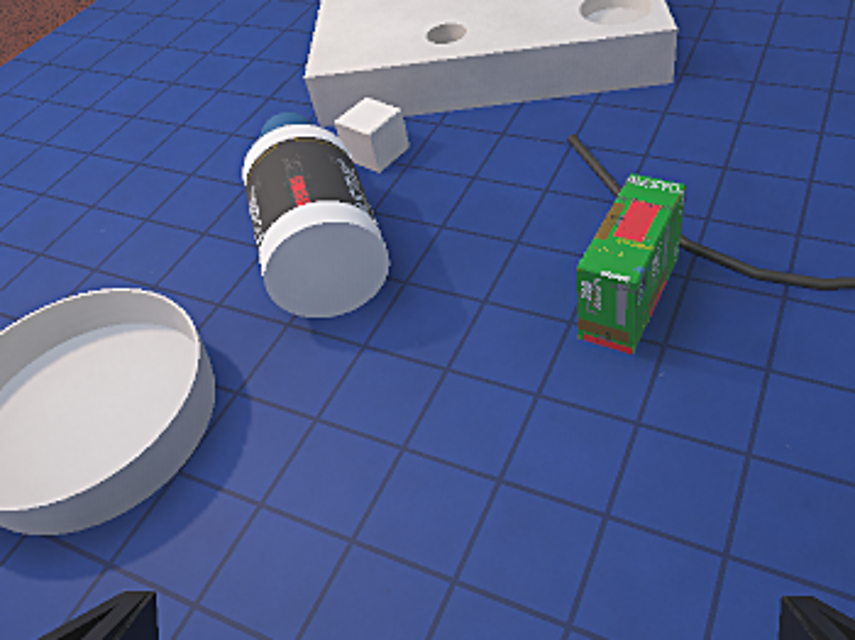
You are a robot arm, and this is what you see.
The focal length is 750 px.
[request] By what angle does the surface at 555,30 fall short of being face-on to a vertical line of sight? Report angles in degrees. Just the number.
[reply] 1
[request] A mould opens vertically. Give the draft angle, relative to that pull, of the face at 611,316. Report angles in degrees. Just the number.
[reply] 0
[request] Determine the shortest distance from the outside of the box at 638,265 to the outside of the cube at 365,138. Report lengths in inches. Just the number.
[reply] 6
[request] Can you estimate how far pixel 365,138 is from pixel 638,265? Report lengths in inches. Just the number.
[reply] 7
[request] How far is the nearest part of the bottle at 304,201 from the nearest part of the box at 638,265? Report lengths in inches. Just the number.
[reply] 4
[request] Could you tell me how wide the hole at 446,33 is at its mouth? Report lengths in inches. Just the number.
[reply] 1
